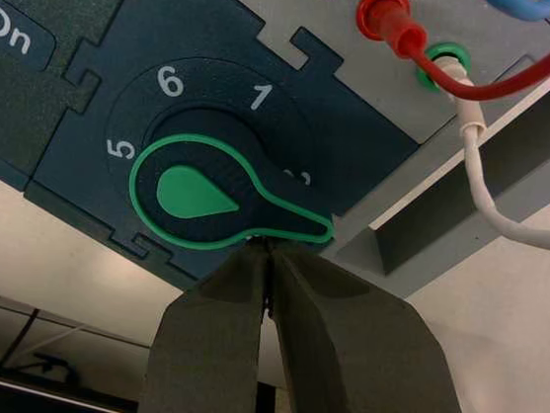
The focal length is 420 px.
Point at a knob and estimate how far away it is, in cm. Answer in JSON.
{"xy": [204, 193], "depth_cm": 12.5}
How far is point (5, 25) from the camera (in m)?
0.128
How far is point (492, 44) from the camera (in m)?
0.113
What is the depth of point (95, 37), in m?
0.126
